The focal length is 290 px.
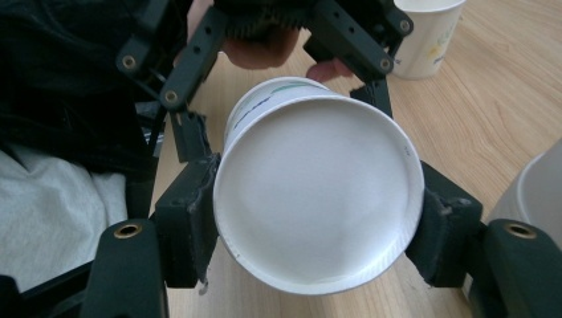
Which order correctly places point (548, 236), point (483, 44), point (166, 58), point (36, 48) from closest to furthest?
point (548, 236) < point (166, 58) < point (36, 48) < point (483, 44)

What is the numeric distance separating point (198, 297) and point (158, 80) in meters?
0.16

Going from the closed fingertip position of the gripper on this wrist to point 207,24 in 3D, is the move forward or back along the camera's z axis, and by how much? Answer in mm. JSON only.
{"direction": "forward", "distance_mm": 21}

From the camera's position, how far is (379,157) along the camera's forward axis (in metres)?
0.08

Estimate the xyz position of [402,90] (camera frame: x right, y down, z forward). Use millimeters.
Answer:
(132, -74, 311)

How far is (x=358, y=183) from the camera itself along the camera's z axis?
7.8 centimetres

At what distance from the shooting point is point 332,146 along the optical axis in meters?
0.08

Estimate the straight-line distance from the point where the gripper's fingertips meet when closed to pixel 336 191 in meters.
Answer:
0.04

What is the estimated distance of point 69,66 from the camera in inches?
10.73

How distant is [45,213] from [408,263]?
31.5cm

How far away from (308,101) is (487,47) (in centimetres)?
36.3

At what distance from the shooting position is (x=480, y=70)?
306 mm

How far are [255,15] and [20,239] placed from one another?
0.27 m

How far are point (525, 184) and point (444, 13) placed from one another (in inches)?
7.97

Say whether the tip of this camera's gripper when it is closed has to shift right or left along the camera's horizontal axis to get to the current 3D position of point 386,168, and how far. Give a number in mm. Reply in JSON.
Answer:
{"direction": "right", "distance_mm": 20}

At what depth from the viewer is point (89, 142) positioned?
1.098 feet

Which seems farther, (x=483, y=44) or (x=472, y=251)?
(x=483, y=44)

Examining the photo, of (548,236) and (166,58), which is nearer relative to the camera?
(548,236)

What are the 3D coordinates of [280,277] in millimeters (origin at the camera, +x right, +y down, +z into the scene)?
(0, 33, 81)

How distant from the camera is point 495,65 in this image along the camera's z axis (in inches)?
12.08

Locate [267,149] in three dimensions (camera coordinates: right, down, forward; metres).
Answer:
(-0.003, -0.003, 0.075)

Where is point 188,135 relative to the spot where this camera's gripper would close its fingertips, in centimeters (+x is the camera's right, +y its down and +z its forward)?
(-5.1, -1.7, 2.1)

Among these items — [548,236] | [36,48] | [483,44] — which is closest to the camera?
[548,236]

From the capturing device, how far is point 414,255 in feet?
0.27

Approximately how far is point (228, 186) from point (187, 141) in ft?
0.22

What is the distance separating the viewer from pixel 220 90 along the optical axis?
38.2 centimetres

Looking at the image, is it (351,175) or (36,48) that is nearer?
(351,175)
